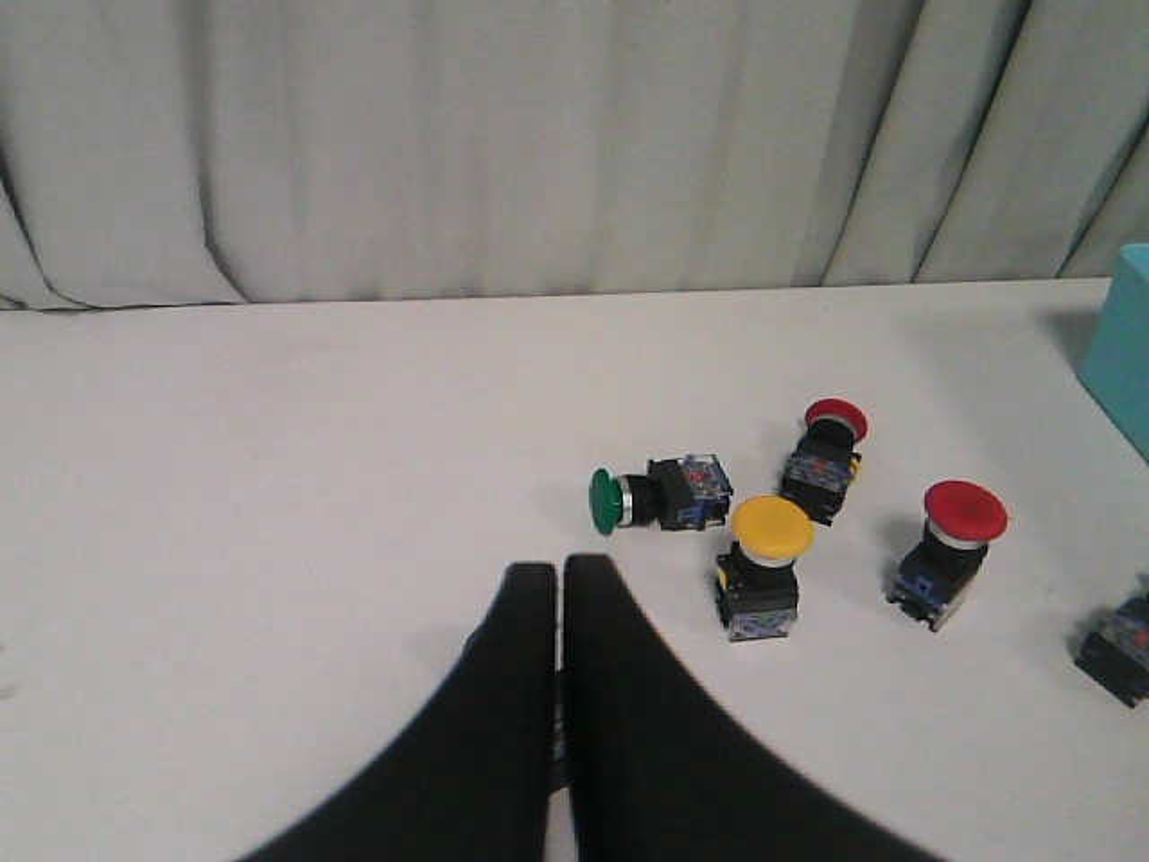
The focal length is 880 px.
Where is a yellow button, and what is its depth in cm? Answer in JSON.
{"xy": [772, 528], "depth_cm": 42.0}
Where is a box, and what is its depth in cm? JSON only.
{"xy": [1115, 372], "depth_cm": 59.2}
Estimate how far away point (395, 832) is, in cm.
6.2
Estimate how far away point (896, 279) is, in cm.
72.5
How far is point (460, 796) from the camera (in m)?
0.066
